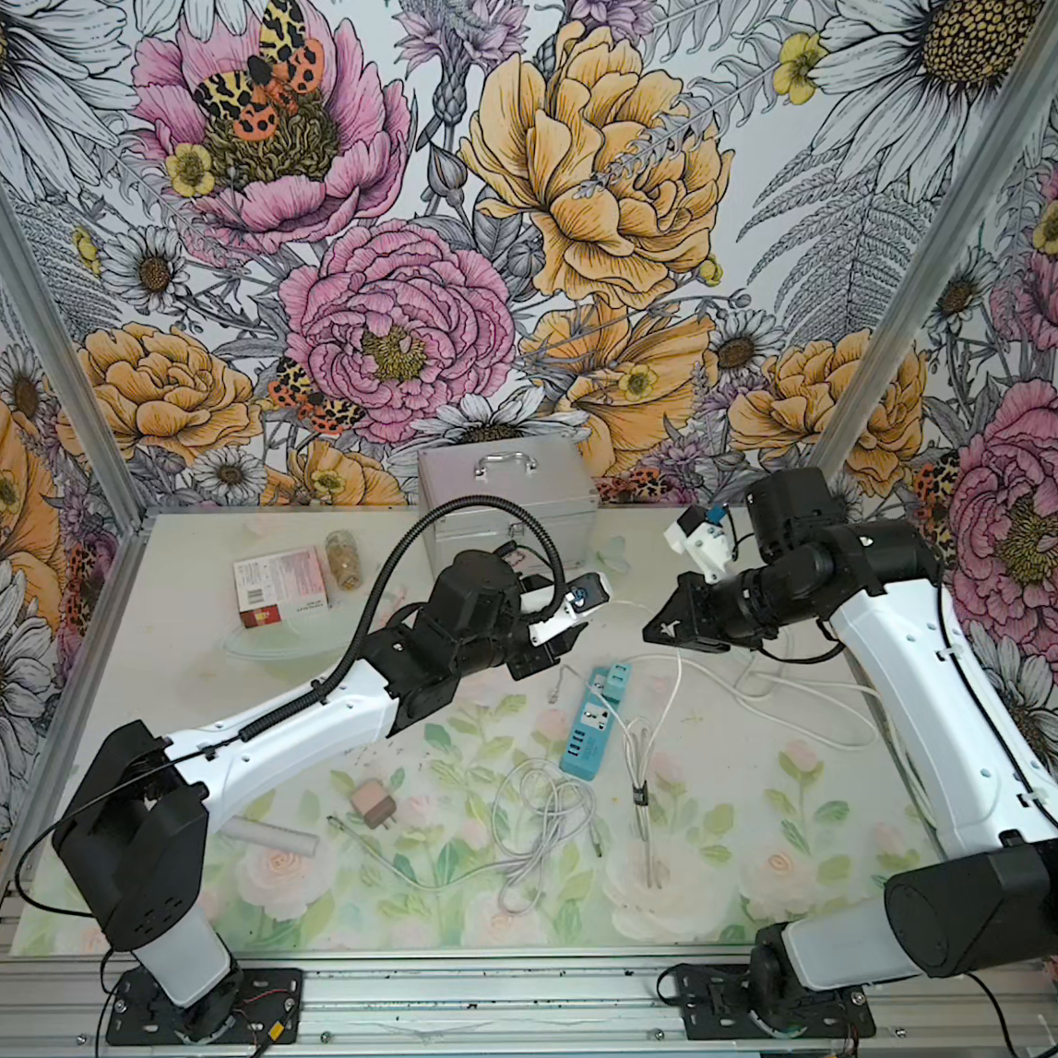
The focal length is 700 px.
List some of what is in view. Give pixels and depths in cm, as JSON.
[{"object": "teal power strip", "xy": [584, 756], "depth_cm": 91.8}, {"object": "white coiled usb cable", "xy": [534, 811], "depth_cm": 89.4}, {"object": "small amber bottle", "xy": [346, 561], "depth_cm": 113.4}, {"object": "red white medicine box", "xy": [265, 585], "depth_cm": 108.1}]
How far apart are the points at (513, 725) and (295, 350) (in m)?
0.628
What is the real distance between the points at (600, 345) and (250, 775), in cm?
81.4
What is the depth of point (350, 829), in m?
0.875
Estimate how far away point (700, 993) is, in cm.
75.5
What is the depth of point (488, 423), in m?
1.134
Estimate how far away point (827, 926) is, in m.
0.601
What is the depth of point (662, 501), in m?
1.283
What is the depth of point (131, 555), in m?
1.225
